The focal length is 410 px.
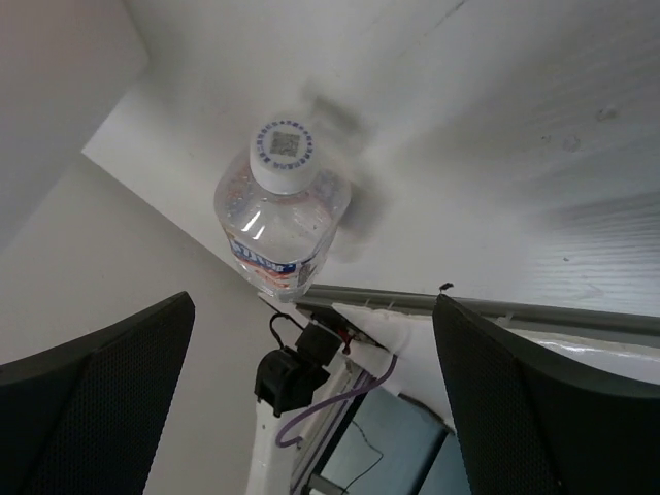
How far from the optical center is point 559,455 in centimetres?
6.7

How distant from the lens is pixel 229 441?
883 millimetres

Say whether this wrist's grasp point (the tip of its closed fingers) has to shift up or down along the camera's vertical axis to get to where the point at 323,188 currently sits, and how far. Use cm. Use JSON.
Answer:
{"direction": "up", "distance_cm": 5.0}

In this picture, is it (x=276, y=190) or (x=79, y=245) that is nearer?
(x=276, y=190)

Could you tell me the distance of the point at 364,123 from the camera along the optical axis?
0.584 ft

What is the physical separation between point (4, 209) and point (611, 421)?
264 millimetres

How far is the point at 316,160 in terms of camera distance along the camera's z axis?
18.0 centimetres

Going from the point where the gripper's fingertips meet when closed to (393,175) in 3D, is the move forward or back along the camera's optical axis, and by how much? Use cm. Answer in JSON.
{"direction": "forward", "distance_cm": 5.1}

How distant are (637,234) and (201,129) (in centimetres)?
27.2

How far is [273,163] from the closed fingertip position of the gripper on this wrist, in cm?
6.2

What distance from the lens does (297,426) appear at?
60.4 centimetres

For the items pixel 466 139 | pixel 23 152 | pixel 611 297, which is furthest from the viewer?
pixel 23 152

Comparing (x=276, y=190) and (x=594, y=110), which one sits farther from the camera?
(x=276, y=190)

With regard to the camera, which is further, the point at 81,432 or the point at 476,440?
the point at 476,440

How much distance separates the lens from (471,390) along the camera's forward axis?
108 mm

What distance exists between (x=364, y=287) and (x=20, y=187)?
282mm

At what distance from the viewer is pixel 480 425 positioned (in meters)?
0.103

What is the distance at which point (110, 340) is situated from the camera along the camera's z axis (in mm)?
97

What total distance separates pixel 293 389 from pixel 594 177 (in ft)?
1.662

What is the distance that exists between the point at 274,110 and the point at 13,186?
14.1cm

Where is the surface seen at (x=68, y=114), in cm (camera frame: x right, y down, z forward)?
(-14.1, -7.5, 21.5)

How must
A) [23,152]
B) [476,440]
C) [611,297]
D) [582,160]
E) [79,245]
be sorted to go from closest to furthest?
[476,440] → [582,160] → [611,297] → [23,152] → [79,245]

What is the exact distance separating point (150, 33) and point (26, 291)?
723mm

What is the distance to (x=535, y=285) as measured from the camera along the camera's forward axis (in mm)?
208

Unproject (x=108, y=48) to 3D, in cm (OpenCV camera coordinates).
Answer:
(-12.1, -11.2, 21.8)

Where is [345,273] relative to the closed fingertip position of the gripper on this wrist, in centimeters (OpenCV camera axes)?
(2.2, 0.3, 24.8)

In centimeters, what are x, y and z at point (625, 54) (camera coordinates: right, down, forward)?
(7.1, -4.8, 9.6)
